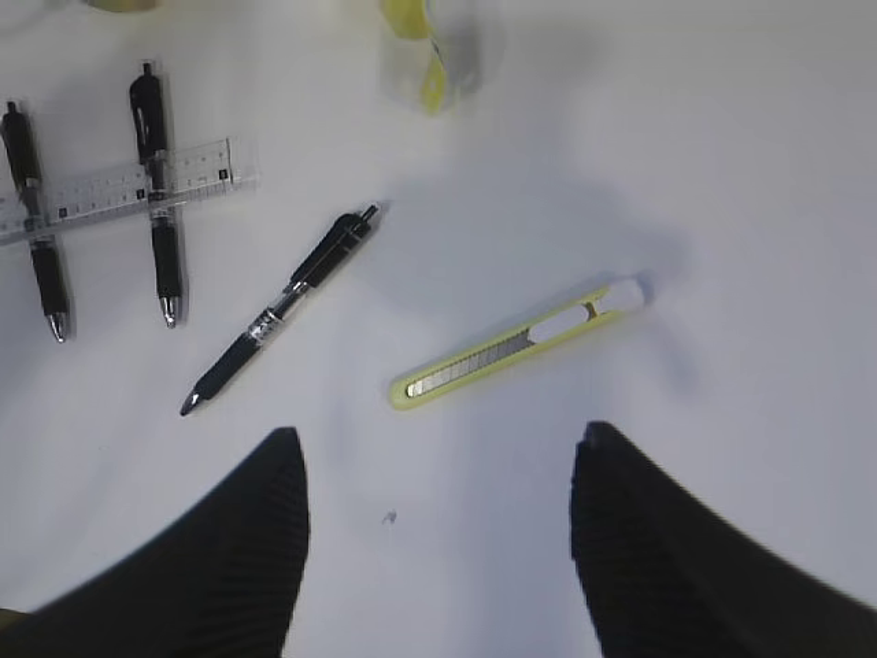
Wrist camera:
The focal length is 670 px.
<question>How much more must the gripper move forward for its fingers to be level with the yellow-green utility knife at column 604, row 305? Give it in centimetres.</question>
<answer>16.7 centimetres</answer>
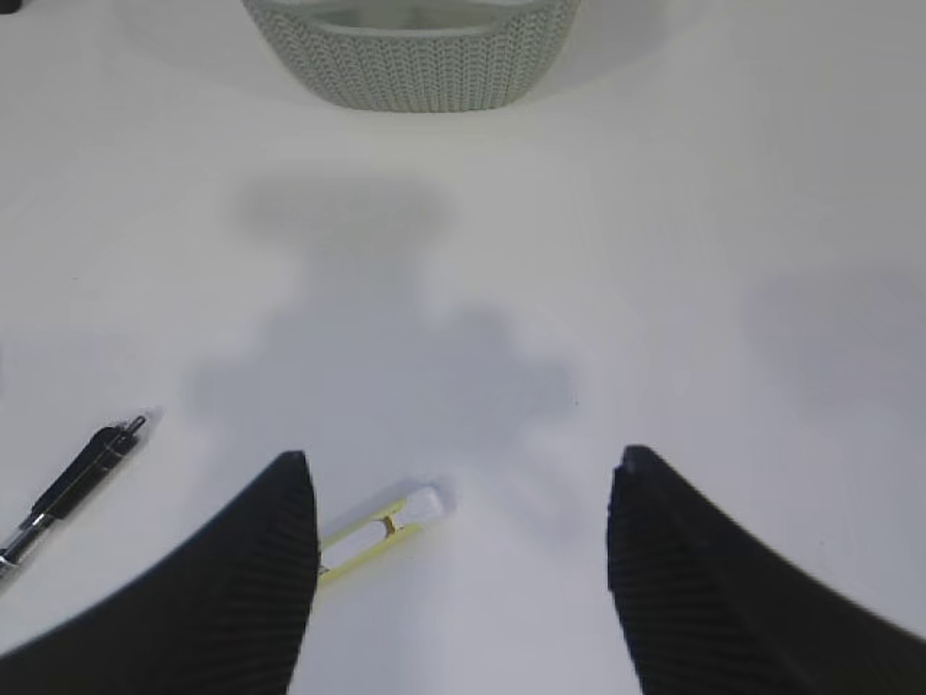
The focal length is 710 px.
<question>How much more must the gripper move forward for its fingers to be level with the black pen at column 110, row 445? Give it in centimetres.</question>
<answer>15.7 centimetres</answer>
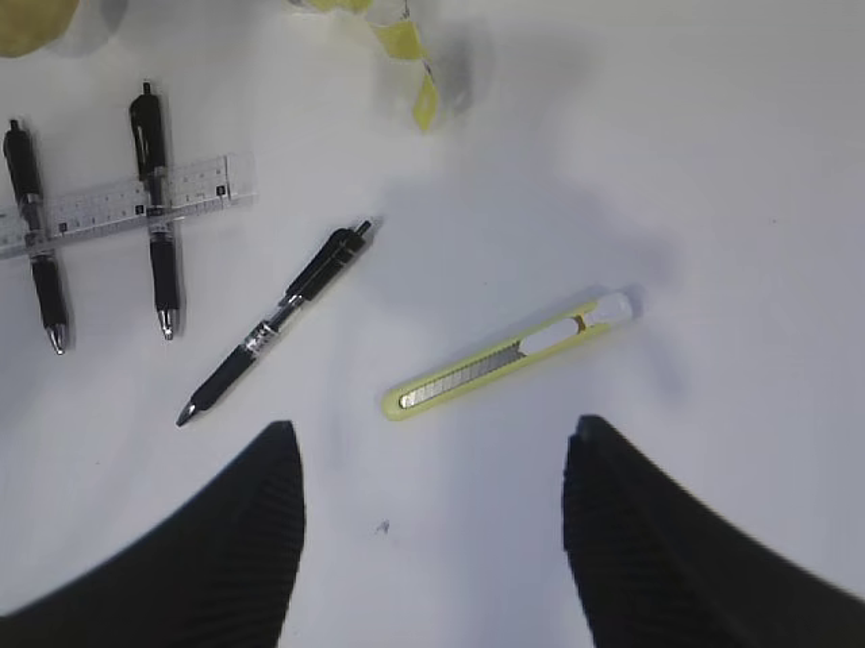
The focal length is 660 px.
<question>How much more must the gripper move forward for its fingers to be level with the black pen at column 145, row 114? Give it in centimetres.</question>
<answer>28.8 centimetres</answer>
